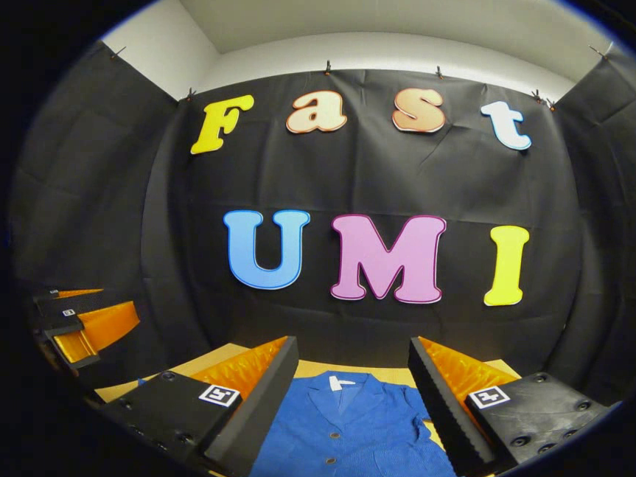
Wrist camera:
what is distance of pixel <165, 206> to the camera ~83.6cm.
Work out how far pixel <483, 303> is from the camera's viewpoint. ~59.7cm.
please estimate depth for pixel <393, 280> ~68.6cm.
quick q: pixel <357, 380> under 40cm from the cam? No.
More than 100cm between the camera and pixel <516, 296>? No.
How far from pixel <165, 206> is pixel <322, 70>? ~99.7cm.
